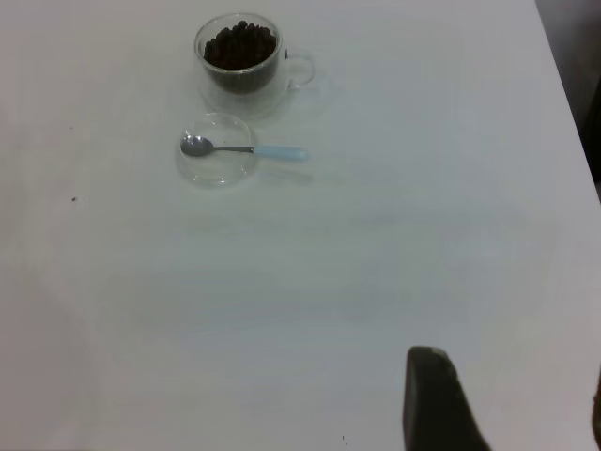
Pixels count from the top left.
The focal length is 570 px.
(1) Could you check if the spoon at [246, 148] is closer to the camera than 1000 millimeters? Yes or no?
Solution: Yes
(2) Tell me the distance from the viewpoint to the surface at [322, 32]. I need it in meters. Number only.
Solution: 0.658
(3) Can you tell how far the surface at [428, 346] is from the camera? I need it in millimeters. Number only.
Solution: 467
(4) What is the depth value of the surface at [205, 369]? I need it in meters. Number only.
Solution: 0.465
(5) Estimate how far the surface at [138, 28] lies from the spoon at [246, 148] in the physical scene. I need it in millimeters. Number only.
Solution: 228
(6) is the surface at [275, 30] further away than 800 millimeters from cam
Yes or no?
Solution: No
